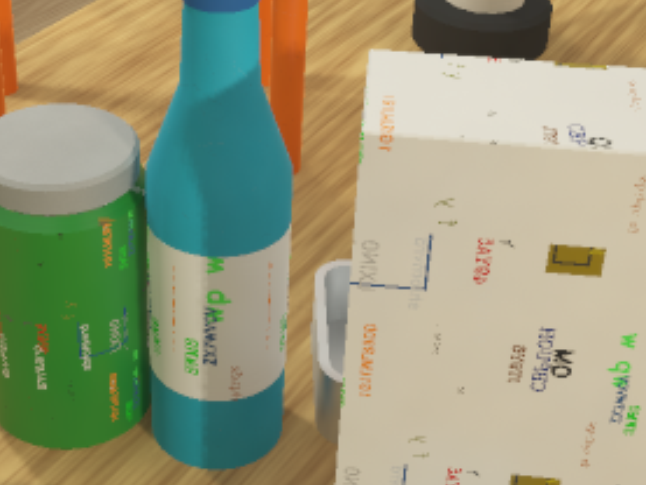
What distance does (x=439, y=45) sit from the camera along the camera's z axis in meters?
0.931

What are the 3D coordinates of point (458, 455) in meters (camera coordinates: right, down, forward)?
(0.049, 0.077, 0.503)

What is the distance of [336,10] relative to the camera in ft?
3.288

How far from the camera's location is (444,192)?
0.440m

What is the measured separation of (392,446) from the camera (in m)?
0.503

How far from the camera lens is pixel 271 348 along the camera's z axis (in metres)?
0.583

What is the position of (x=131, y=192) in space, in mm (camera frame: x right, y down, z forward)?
(-79, -21, 558)

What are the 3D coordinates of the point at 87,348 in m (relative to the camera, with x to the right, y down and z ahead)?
(-0.099, 0.045, 0.574)

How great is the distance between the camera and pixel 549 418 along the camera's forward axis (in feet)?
1.607

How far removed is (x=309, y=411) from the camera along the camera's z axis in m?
0.641

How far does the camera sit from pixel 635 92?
18.08 inches

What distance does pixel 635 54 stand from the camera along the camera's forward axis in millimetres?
963
